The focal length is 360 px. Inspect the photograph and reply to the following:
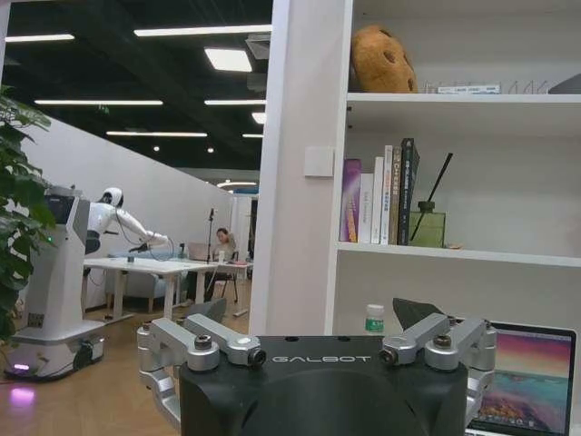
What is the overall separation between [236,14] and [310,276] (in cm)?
445.0

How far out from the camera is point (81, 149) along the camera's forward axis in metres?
4.106

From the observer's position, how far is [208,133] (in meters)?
6.883

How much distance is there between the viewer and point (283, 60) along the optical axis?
1.116 m

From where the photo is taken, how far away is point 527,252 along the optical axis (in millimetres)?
956

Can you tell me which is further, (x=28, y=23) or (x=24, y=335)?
(x=28, y=23)

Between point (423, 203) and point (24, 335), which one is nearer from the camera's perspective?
point (423, 203)

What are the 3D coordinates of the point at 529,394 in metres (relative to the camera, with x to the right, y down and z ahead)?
(0.440, 0.317, 0.648)

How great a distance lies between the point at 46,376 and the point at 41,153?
7.604ft

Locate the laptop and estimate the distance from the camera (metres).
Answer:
(526, 381), 0.647 metres

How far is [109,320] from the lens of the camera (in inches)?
154.70

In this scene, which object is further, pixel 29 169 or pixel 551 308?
pixel 29 169

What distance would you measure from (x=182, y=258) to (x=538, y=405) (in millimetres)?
4477

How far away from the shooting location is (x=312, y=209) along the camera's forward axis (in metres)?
1.081

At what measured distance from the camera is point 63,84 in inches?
261.42

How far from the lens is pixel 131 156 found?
16.119ft

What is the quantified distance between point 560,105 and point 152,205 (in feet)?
17.328

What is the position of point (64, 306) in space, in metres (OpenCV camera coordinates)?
(-1.596, 0.595, 2.496)
